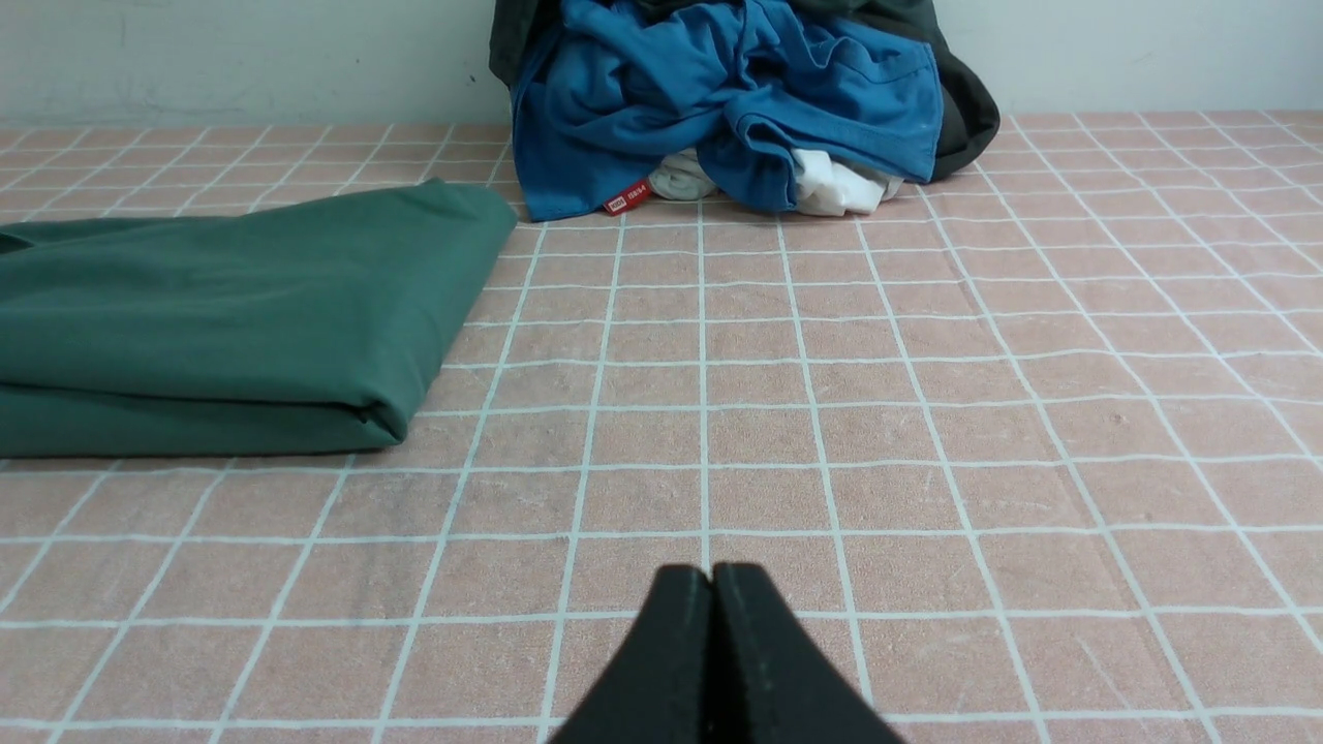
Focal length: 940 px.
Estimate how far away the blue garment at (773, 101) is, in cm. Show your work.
True size ≈ 27.0 cm
Edge pixels: (513, 112), (942, 95)
Apparent size = √((942 - 513)² + (112 - 95)²) = 429 px
Distance from the camera = focal length × true size / apparent size = 940 × 27.0 / 429 = 59.2 cm
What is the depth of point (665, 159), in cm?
60.0
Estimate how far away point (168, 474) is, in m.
0.396
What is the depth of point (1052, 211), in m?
0.595
